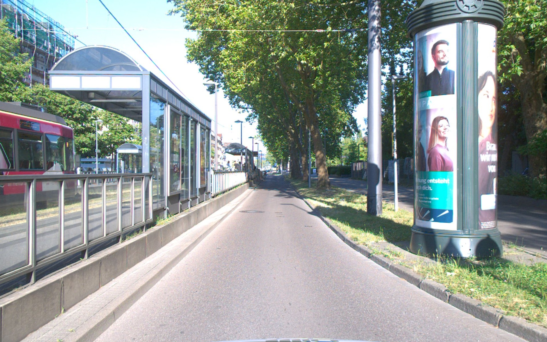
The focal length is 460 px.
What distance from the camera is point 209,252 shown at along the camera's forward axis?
28.9ft

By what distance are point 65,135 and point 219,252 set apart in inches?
460

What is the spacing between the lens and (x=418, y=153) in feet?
28.8

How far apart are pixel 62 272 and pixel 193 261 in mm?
3308

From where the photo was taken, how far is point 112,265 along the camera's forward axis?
230 inches

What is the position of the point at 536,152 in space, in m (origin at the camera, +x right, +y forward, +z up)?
(8.47, 15.07, 0.49)

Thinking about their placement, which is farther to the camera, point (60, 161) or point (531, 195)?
point (60, 161)

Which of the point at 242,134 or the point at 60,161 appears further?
the point at 242,134

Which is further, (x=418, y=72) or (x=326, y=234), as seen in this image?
(x=326, y=234)

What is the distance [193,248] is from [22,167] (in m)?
8.55

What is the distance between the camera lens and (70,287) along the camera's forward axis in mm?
4653

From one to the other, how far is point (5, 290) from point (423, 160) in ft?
22.7

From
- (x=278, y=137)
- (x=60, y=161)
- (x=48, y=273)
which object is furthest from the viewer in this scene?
(x=278, y=137)

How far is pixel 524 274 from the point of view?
6.15 m

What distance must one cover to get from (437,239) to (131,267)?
202 inches

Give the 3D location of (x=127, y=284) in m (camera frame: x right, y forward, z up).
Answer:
(-1.88, 5.73, -1.38)

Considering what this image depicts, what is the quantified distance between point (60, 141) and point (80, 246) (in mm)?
15823

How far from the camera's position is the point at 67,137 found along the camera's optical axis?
1783 cm

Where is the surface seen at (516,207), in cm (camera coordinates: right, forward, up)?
(799, 1539, -124)

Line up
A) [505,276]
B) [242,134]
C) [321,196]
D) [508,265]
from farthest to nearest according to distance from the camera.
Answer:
[242,134] → [321,196] → [508,265] → [505,276]

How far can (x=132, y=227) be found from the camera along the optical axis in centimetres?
712

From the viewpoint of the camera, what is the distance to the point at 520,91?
17.0 metres

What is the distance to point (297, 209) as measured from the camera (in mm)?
19667
